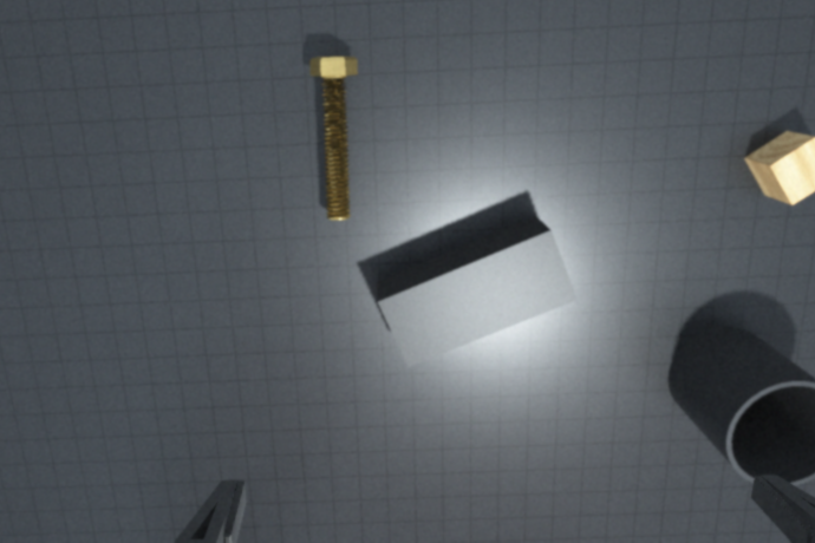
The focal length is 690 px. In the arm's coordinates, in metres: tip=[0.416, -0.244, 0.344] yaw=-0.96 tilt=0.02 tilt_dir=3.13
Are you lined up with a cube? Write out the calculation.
Cube: pixel (790, 167)
Going straight down, the gripper lands at: (400, 178)
Offset right in the image ≈ 0.234 m
Offset up in the image ≈ 0.011 m
Image right, in the arm's axes = (cos(yaw), sin(yaw)) = (cos(-0.96), sin(-0.96)) = (0.574, -0.819)
Image up, in the arm's axes = (-sin(yaw), cos(yaw)) = (0.819, 0.574)
Move = offset right * image right + offset up * image up = 0.234 * (0.574, -0.819) + 0.011 * (0.819, 0.574) = (0.143, -0.185) m
New position = tip + move = (0.416, -0.244) + (0.143, -0.185) = (0.559, -0.429) m
Length of the move = sqrt(0.143^2 + (-0.185)^2) = 0.234 m
Lined up (within 0.02 m)? 0.234 >= 0.02, so no
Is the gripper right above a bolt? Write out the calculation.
Bolt: pixel (336, 131)
Going straight down, the gripper lands at: (400, 178)
Offset right in the image ≈ -0.041 m
Offset up in the image ≈ 0.032 m
Image right, in the arm's axes = (cos(yaw), sin(yaw)) = (cos(-0.96), sin(-0.96)) = (0.574, -0.819)
Image up, in the arm's axes = (-sin(yaw), cos(yaw)) = (0.819, 0.574)
Move = offset right * image right + offset up * image up = -0.041 * (0.574, -0.819) + 0.032 * (0.819, 0.574) = (0.003, 0.052) m
New position = tip + move = (0.416, -0.244) + (0.003, 0.052) = (0.419, -0.192) m
Length of the move = sqrt(0.003^2 + 0.052^2) = 0.052 m
Lined up (within 0.02 m)? 0.052 >= 0.02, so no
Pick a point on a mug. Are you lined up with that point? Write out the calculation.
Mug: pixel (775, 422)
Going straight down, the gripper lands at: (400, 178)
Offset right in the image ≈ 0.253 m
Offset up in the image ≈ -0.163 m
Image right, in the arm's axes = (cos(yaw), sin(yaw)) = (cos(-0.96), sin(-0.96)) = (0.574, -0.819)
Image up, in the arm's axes = (-sin(yaw), cos(yaw)) = (0.819, 0.574)
Move = offset right * image right + offset up * image up = 0.253 * (0.574, -0.819) + (-0.163) * (0.819, 0.574) = (0.012, -0.301) m
New position = tip + move = (0.416, -0.244) + (0.012, -0.301) = (0.428, -0.545) m
Length of the move = sqrt(0.012^2 + (-0.301)^2) = 0.301 m
Lined up (within 0.02 m)? 0.301 >= 0.02, so no
